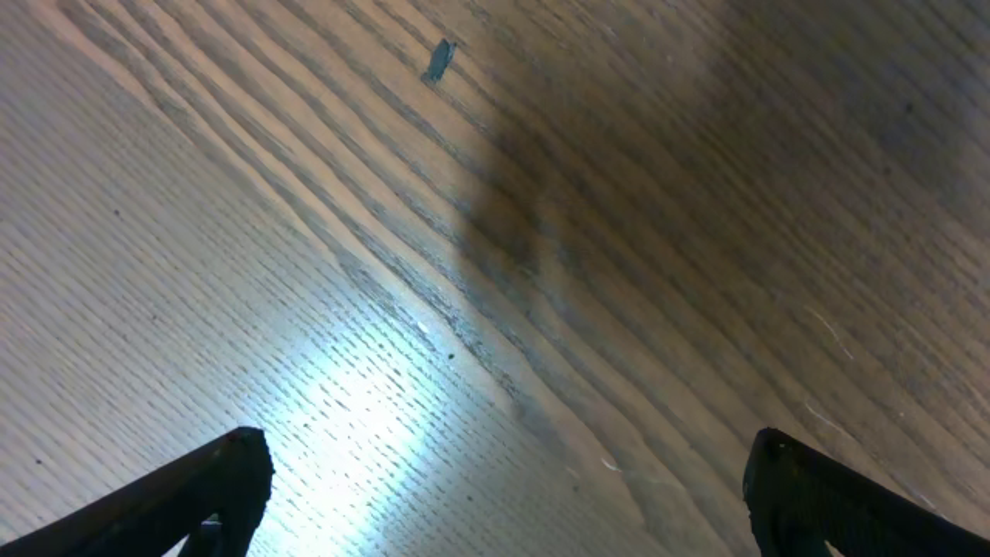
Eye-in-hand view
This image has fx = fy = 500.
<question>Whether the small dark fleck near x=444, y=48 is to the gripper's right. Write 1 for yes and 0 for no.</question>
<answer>0</answer>
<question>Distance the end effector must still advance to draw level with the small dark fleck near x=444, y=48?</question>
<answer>10.9 centimetres</answer>
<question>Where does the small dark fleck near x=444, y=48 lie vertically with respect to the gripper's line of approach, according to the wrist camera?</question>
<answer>6.8 centimetres up</answer>
